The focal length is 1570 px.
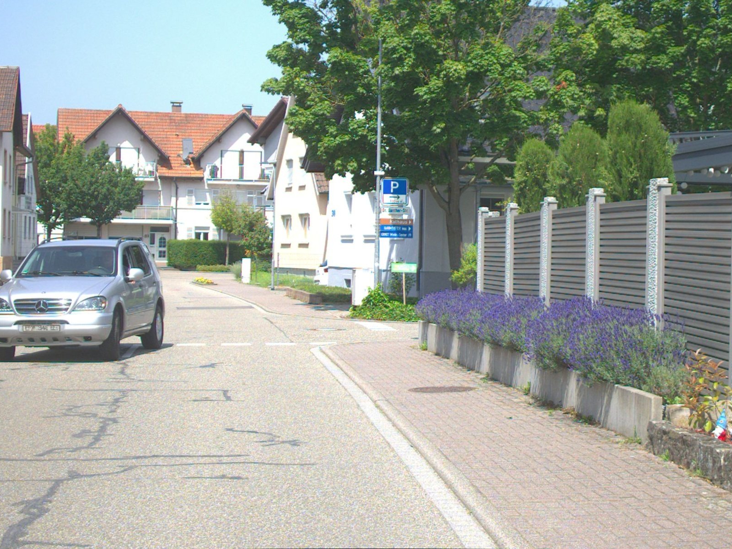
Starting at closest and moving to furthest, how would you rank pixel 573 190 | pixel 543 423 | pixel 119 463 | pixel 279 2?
pixel 119 463
pixel 543 423
pixel 573 190
pixel 279 2

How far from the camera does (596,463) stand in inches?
446

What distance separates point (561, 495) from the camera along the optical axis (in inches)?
390

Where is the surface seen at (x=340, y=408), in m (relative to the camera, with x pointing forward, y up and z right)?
(16.01, -1.36, -0.26)

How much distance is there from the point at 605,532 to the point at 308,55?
30.8m

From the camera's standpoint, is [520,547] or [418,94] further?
[418,94]

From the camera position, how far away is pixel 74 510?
9592 millimetres

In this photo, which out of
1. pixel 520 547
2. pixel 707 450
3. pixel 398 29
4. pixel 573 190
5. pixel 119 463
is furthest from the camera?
pixel 398 29

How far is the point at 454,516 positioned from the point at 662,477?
195cm

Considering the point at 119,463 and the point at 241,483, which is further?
the point at 119,463

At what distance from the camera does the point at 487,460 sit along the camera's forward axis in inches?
457

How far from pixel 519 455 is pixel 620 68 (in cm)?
2796

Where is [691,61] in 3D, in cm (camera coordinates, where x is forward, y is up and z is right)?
(3730, 503, 774)

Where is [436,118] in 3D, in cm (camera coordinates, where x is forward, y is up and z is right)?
(3770, 373, 170)

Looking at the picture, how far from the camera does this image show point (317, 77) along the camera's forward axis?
1497 inches

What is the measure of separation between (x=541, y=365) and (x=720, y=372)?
351cm

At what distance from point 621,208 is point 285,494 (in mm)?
6959

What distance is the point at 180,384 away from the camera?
61.1ft

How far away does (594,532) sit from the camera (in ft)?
28.5

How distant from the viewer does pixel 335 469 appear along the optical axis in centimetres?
1134

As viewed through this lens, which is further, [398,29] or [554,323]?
[398,29]

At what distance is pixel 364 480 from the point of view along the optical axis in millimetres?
10940

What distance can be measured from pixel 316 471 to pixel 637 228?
17.4 feet
